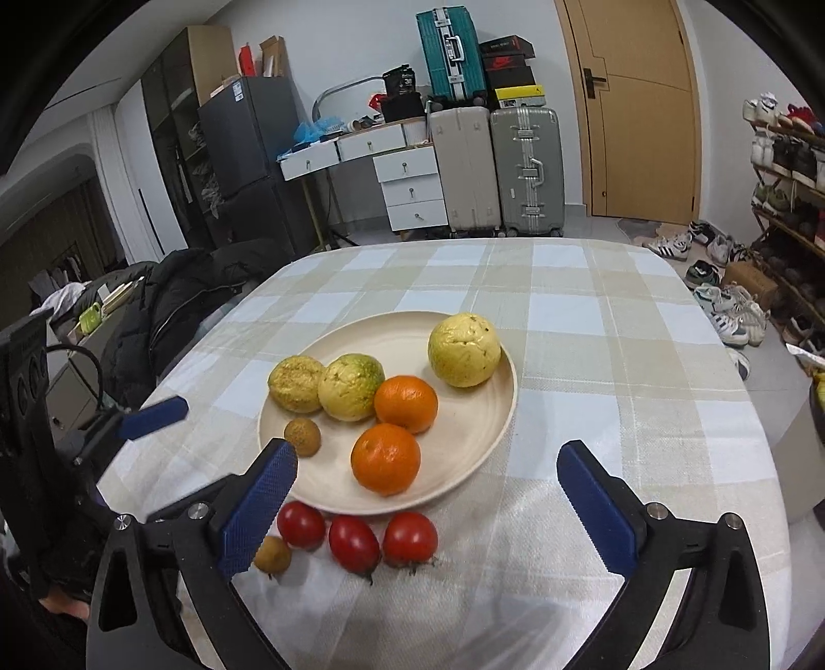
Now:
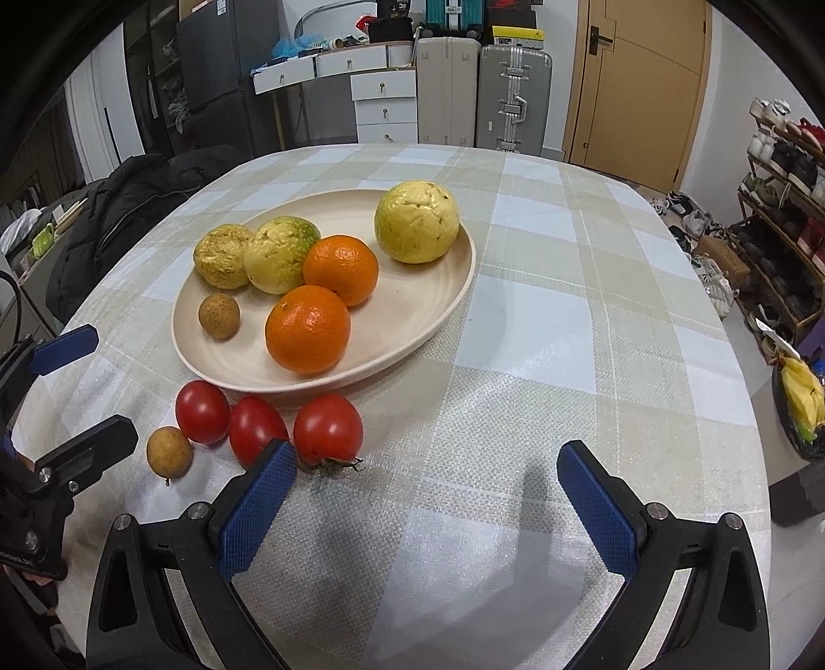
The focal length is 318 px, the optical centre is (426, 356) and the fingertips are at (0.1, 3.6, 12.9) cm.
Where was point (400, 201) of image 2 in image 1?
[449, 340]
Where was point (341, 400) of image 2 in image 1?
[418, 516]
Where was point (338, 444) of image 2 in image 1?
[419, 549]
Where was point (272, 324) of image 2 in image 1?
[358, 459]
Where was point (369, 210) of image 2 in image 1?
[421, 331]
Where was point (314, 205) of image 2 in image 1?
[370, 326]
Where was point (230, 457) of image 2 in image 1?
[327, 558]
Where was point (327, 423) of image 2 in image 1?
[410, 535]
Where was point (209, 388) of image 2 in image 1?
[307, 508]
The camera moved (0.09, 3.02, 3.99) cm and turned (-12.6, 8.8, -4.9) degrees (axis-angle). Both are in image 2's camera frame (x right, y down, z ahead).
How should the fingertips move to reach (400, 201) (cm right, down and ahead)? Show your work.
Same point in image 1: (449, 340)
Lens distortion: too large to triangulate
Depth by eye ≈ 16.5 cm
Right of the camera ≈ -1.5 cm
Down from the camera ≈ -8.8 cm
Offset = (right, down, depth) - fingertips = (-1.5, -8.8, 16.5) - (0.1, 3.6, 12.9) = (-1.6, -12.4, 3.6) cm
Between the fingers? no
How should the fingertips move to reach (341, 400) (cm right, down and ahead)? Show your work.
Same point in image 1: (418, 516)
Lens distortion: too large to triangulate
Depth by eye ≈ 12.2 cm
Right of the camera = (x - centre x) * depth / focal length = (341 - 426) * 12.2 / 318 = -3.3 cm
Down from the camera = (y - centre y) * depth / focal length = (400 - 356) * 12.2 / 318 = 1.7 cm
Offset = (right, down, depth) - fingertips = (-3.3, 1.7, 12.2) - (0.1, 3.6, 12.9) = (-3.4, -1.9, -0.7) cm
Between the fingers? no
